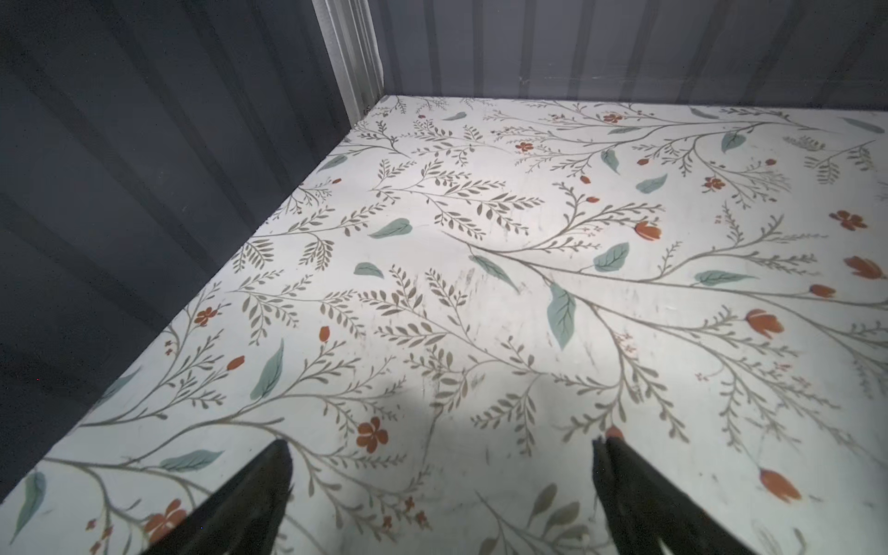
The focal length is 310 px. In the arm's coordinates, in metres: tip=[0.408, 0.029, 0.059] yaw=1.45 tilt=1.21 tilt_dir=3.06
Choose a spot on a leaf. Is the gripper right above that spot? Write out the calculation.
Leaf: pixel (269, 376)
Where the gripper would land: (454, 490)
Gap right in the image ≈ -0.099 m
Gap up in the image ≈ 0.052 m
Image right, in the arm's axes = (cos(yaw), sin(yaw)) = (cos(1.45), sin(1.45)) = (0.121, 0.993)
Image up, in the arm's axes = (-sin(yaw), cos(yaw)) = (-0.993, 0.121)
Move = gap right × image right + gap up × image up = -0.099 × (0.121, 0.993) + 0.052 × (-0.993, 0.121) = (-0.064, -0.092) m
Goal = tip + move = (0.408, 0.029) + (-0.064, -0.092) = (0.344, -0.063) m
Distance to move = √((-0.064)² + (-0.092)²) = 0.112 m
Lined up (within 0.02 m)? 0.112 ≥ 0.02, so no
